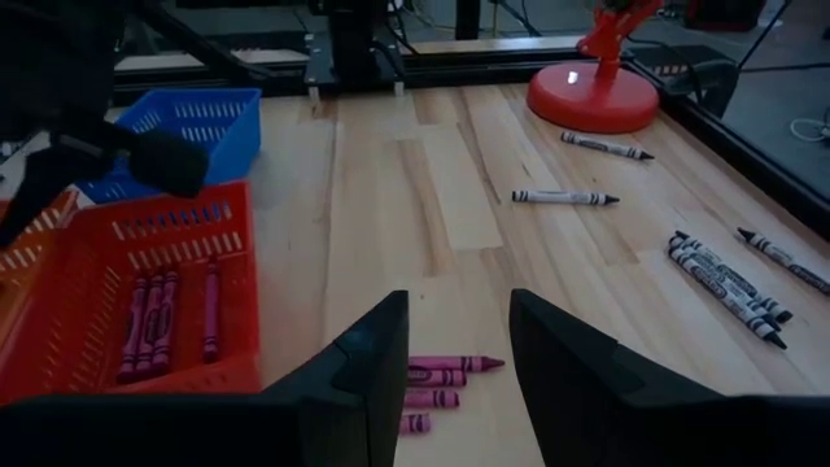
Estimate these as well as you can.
Q: Imagine someone sliding the grey crayon seen at (572, 138) over to the red basket seen at (125, 239). Right or left, in the image?
A: left
Q: Is the magenta crayon seen at (468, 363) positioned nearer to the camera than the blue basket seen at (212, 116), or farther away from it? Answer with closer or farther.
A: closer
Q: Does the magenta crayon seen at (468, 363) have to move farther from or closer to the camera to get to the grey crayon seen at (572, 138)?
A: farther
Q: Which sideways direction should the gripper take to stay clear of the blue basket seen at (212, 116)?
A: right
Q: Toward which side of the frame must the blue basket seen at (212, 116) be moved to get to the magenta crayon seen at (468, 363)? Say left or right.
A: right
Q: which direction in depth does the grey crayon seen at (572, 138) travel to get to the red basket seen at (125, 239): farther from the camera or closer to it?
A: closer
Q: To bring the blue basket seen at (212, 116) over to the magenta crayon seen at (468, 363), does the robot need to move it down or up in the image?
A: down
Q: Which way does the magenta crayon seen at (468, 363) have to go in the picture to reach the red basket seen at (125, 239)? Up or down?
A: up
